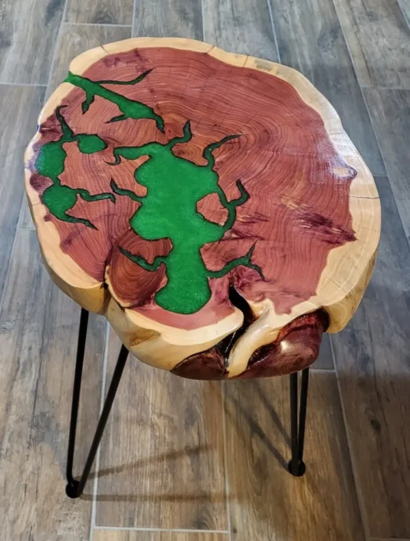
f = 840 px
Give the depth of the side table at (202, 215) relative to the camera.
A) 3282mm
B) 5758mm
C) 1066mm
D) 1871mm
C
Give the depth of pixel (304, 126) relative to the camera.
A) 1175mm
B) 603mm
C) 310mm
A
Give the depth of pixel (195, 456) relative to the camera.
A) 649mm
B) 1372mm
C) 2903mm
B
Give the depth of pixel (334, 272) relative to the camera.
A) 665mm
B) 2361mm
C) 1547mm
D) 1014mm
D
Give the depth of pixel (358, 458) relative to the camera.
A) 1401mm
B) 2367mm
A
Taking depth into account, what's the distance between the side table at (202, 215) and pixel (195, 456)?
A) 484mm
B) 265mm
A
